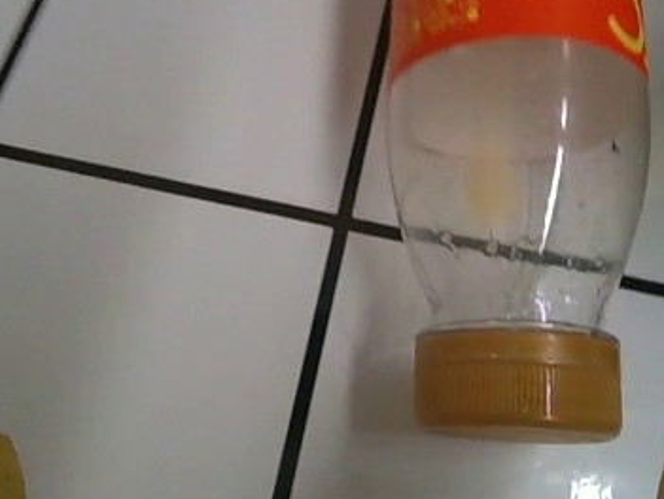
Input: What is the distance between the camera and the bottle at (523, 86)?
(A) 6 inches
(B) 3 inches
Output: A
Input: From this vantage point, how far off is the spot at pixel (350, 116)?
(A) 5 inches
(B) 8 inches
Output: B
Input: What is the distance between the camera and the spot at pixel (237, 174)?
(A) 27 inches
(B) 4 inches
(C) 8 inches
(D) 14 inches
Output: C
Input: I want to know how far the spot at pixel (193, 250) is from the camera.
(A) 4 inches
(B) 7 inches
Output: B
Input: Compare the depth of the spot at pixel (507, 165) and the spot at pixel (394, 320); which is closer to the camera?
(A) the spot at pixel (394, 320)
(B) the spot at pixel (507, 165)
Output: B
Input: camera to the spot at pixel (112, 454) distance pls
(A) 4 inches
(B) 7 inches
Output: B
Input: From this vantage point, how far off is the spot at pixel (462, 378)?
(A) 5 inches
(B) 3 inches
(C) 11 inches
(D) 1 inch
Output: A
